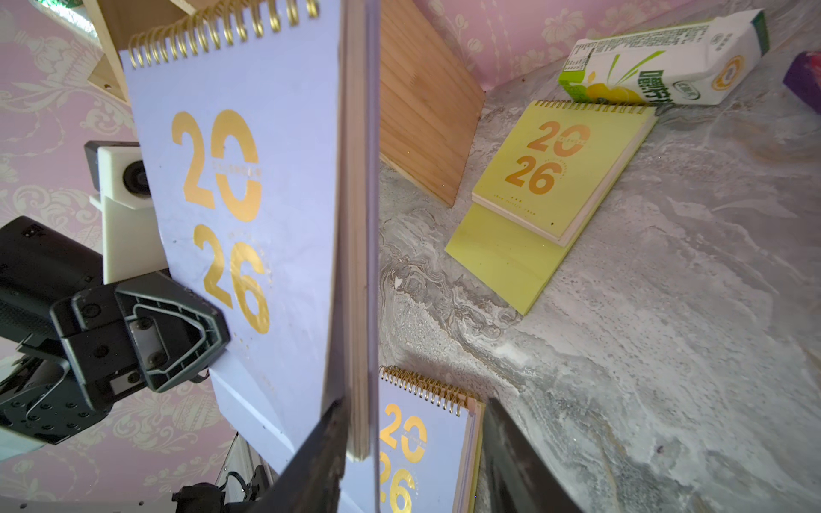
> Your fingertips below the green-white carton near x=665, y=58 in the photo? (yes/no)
yes
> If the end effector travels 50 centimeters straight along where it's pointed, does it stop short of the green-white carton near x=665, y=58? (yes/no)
no
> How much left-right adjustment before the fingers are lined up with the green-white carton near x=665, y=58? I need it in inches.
right: 8.0 inches
